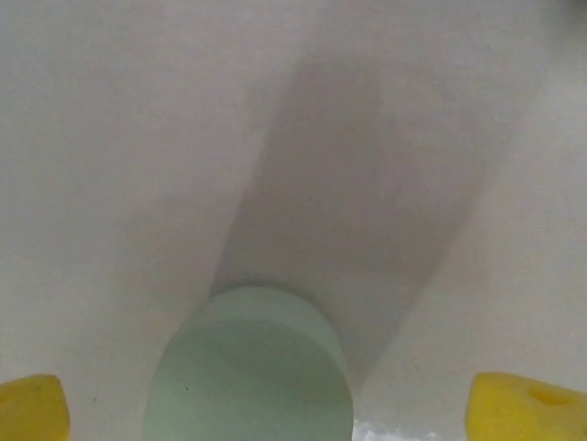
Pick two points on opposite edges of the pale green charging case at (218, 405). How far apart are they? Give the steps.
Actual size ≈ 4.0 cm
Edge pixels: (146, 405), (352, 405)
Size in the image = 352 − 146 = 206 px
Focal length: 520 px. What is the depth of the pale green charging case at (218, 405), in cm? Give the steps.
Distance = focal length × actual size ÷ size in the image = 520 × 4.0 ÷ 206 = 10.1 cm
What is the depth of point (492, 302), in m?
0.114
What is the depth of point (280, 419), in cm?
9.6
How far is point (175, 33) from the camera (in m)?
0.110
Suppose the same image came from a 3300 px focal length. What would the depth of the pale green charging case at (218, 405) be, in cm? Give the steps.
Distance = focal length × actual size ÷ size in the image = 3300 × 4.0 ÷ 206 = 64.1 cm
